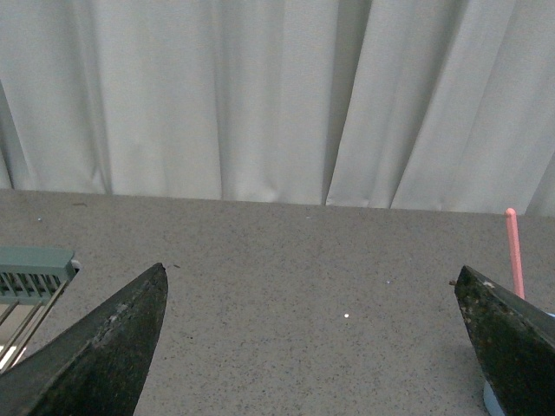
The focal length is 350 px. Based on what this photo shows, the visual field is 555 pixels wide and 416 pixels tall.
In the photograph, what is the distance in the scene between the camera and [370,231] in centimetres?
60.0

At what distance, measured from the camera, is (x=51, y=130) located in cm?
60.6

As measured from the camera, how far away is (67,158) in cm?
63.7

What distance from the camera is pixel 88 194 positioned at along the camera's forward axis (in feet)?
2.17

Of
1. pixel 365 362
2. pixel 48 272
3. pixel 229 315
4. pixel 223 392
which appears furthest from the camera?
pixel 48 272

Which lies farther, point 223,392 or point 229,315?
point 229,315

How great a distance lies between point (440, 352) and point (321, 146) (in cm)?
36.6

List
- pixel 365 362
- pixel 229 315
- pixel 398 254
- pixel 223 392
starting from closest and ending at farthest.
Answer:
1. pixel 223 392
2. pixel 365 362
3. pixel 229 315
4. pixel 398 254

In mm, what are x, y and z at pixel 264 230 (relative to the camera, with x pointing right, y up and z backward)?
(-21, -30, -589)

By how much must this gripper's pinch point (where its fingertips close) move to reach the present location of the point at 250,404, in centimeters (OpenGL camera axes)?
(-3.7, -17.2, -24.1)

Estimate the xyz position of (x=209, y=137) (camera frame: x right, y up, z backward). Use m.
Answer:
(-0.118, 0.133, -0.605)

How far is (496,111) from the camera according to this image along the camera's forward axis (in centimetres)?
57.2

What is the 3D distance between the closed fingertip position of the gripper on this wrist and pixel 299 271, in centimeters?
41.2

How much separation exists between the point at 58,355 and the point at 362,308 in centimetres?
43.0

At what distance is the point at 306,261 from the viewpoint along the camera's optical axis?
527 mm

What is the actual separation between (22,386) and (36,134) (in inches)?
27.26

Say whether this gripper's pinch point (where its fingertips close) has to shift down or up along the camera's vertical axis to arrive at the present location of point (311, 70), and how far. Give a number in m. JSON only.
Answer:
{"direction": "up", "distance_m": 0.241}

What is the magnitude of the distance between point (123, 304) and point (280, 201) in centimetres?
59.8

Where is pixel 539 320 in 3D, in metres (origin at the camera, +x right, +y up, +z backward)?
(0.057, -0.023, -0.075)

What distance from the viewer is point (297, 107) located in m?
0.57

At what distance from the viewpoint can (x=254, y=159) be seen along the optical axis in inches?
24.96

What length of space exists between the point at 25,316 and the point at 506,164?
79.3 centimetres

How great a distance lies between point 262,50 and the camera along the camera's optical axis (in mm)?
530

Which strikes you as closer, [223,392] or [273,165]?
[223,392]

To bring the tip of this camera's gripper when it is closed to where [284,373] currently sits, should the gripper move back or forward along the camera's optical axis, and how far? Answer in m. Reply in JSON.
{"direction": "forward", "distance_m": 0.270}

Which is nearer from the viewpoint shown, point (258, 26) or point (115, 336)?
point (115, 336)

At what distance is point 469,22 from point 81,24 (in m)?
0.57
